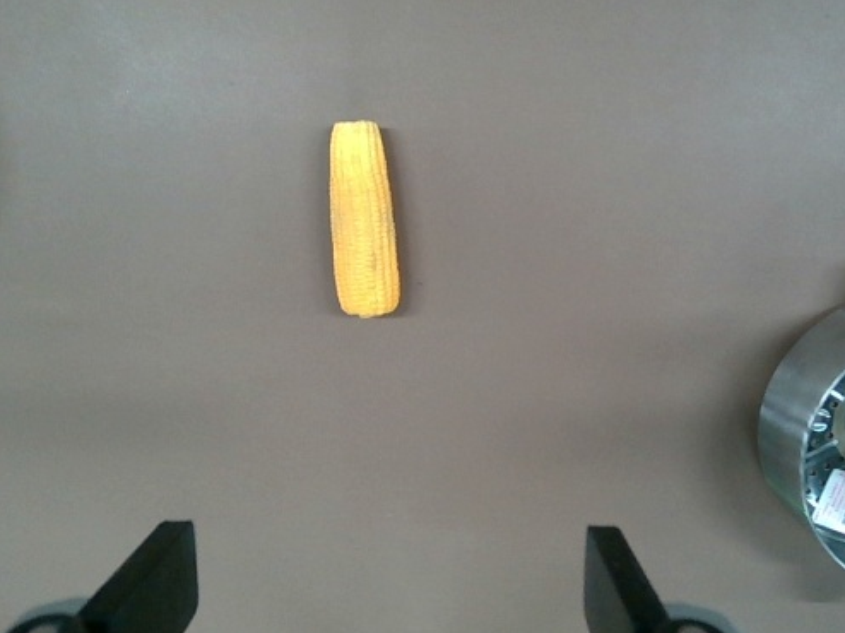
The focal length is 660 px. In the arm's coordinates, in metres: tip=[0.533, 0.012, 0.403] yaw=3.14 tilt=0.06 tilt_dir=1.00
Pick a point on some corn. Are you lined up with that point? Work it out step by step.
Corn: pixel (361, 216)
Where the gripper would land: (438, 291)
Offset right in the image ~ -0.057 m
Offset up in the image ~ 0.066 m
Image right, in the arm's axes = (cos(yaw), sin(yaw)) = (cos(3.14), sin(3.14)) = (-1.000, 0.002)
Image up, in the arm's axes = (-sin(yaw), cos(yaw)) = (-0.002, -1.000)
Move = offset right * image right + offset up * image up = -0.057 * (-1.000, 0.002) + 0.066 * (-0.002, -1.000) = (0.057, -0.066) m
New position = tip + move = (0.533, 0.012) + (0.057, -0.066) = (0.590, -0.054) m
Length of the move = sqrt(0.057**2 + (-0.066)**2) = 0.087 m
Lined up (within 0.02 m)? 0.087 >= 0.02, so no
